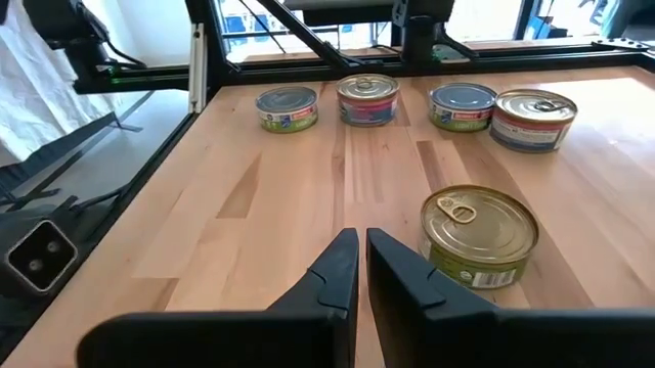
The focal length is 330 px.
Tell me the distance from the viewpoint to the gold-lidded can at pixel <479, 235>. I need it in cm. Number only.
24.2
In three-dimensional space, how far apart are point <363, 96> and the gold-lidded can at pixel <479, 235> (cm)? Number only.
25.8
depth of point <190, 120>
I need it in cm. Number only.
50.5
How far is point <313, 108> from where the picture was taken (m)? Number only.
0.456
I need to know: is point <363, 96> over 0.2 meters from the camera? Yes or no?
Yes
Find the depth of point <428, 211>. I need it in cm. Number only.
25.7
